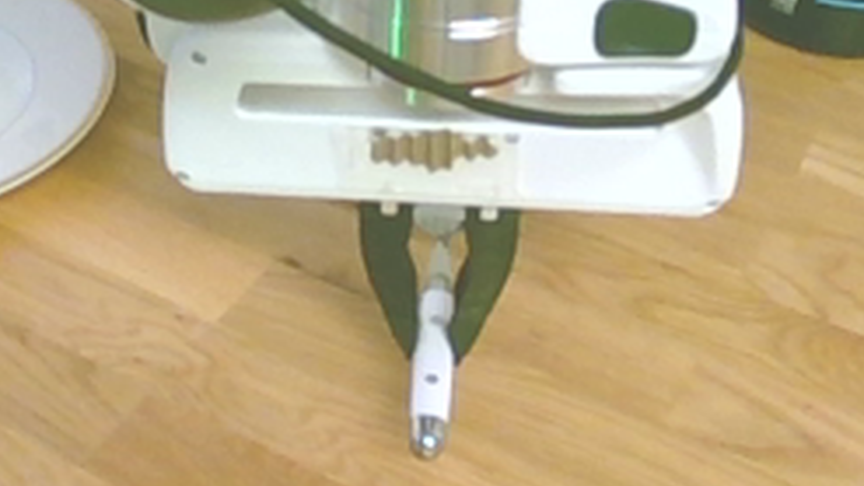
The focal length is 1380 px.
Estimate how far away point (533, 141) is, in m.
0.460
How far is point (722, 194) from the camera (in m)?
0.463
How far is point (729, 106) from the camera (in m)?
0.432
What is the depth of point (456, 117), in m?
0.458
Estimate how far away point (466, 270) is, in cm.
51.6
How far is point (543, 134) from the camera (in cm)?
45.8
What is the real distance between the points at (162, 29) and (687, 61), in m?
0.171
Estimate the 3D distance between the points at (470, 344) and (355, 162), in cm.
10.9
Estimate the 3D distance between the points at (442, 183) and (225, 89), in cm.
8.3
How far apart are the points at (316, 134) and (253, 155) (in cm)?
2.5
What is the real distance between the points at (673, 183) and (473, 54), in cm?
10.1
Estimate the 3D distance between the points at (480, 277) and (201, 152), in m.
0.118
